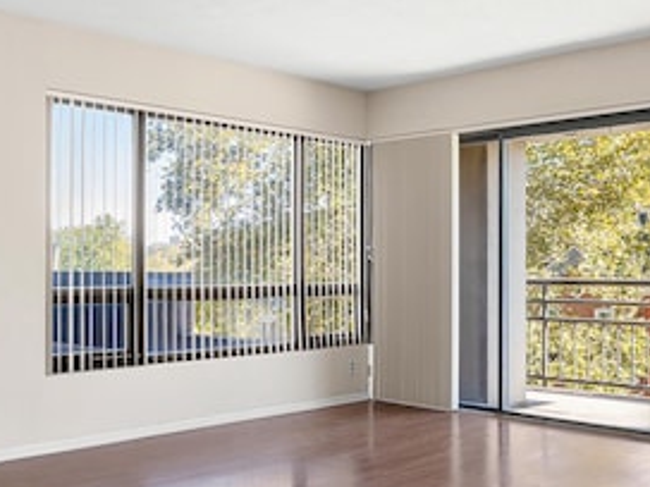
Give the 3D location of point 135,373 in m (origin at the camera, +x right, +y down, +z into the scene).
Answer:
(-1.35, 0.92, 5.63)

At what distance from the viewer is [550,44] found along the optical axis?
5.94 meters

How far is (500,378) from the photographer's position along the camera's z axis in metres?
6.76

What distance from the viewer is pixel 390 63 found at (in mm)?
6464

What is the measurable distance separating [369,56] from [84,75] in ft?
7.01

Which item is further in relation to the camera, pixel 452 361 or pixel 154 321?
pixel 452 361

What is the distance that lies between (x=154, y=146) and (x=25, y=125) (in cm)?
99

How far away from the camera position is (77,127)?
5393mm

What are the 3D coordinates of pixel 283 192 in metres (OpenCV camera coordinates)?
(-0.36, -0.43, 6.79)

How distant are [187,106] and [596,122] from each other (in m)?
3.05

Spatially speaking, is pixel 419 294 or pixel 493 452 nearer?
pixel 493 452

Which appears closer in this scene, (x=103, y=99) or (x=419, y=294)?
(x=103, y=99)

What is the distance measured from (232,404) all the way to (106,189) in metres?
1.98

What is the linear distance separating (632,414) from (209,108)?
4.12m

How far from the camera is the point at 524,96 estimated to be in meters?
6.46

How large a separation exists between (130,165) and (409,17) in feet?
7.08

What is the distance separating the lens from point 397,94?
7.32m

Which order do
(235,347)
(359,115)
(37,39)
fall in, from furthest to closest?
(359,115) → (235,347) → (37,39)

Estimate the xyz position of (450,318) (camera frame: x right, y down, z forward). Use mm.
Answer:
(1031, 632, 6823)

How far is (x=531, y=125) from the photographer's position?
6.53m

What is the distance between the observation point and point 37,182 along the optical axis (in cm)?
515

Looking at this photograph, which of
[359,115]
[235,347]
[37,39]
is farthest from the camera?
[359,115]

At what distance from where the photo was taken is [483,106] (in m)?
6.70
